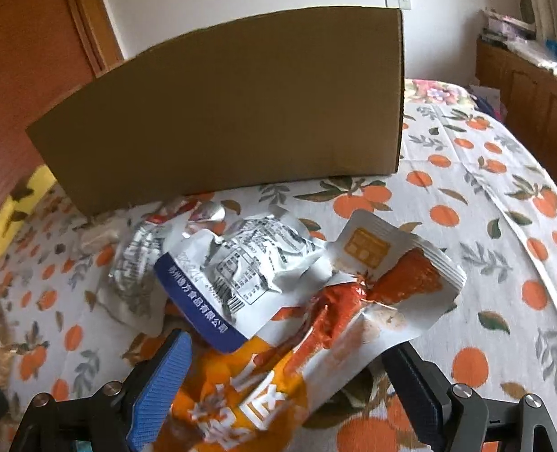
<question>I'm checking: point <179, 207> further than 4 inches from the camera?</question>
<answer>Yes</answer>
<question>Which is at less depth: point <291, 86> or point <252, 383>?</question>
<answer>Point <252, 383></answer>
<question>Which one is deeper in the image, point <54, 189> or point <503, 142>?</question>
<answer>Point <54, 189></answer>
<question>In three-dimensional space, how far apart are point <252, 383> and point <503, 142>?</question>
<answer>12.0 inches</answer>
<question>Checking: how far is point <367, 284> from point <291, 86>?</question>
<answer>4.6 inches</answer>
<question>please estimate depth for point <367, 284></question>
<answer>4.8 inches</answer>
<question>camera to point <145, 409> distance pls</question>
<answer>2.5 inches</answer>
